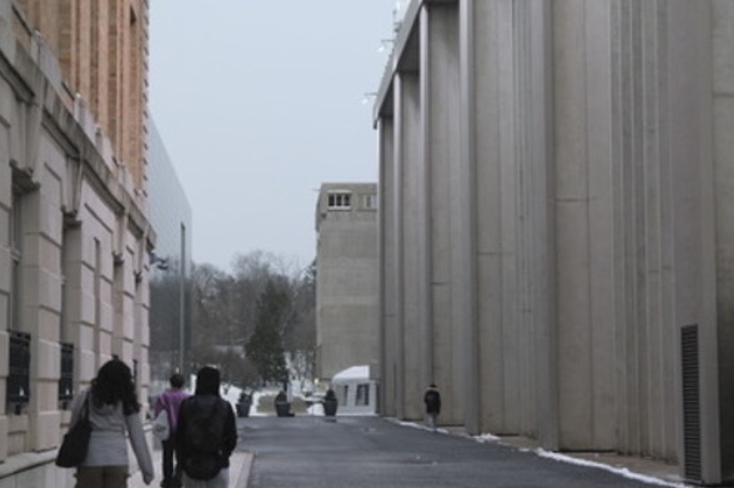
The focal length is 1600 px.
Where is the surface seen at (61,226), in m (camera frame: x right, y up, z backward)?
(-3.92, 0.22, -20.49)

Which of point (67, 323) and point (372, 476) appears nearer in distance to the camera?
point (67, 323)

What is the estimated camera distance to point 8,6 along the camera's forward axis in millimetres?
16270

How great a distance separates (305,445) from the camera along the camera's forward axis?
134ft

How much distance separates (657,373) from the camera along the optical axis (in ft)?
105

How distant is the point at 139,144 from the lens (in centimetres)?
3628

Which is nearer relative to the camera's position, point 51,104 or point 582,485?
point 51,104

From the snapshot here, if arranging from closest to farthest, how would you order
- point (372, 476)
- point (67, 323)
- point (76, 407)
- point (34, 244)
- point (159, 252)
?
point (76, 407) → point (34, 244) → point (67, 323) → point (372, 476) → point (159, 252)

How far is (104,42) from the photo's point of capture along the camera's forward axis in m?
28.8

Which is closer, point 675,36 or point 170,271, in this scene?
point 675,36

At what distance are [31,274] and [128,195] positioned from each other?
12934 mm

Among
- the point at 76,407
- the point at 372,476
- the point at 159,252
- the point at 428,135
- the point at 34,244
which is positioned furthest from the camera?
the point at 428,135

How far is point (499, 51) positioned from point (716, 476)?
27.5 m

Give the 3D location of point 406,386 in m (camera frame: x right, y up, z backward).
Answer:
(1.77, -6.46, -72.62)

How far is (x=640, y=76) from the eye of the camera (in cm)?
3303

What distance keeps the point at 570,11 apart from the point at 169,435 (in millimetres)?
20336

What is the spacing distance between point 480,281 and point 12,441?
111 ft

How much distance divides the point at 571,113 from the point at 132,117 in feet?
33.1

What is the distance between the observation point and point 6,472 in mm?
14809

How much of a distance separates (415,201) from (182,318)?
2343 centimetres

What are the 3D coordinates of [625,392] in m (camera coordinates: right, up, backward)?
(5.68, -3.27, -35.48)

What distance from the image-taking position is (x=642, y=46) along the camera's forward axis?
107 ft

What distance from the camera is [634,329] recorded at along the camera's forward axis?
3430cm
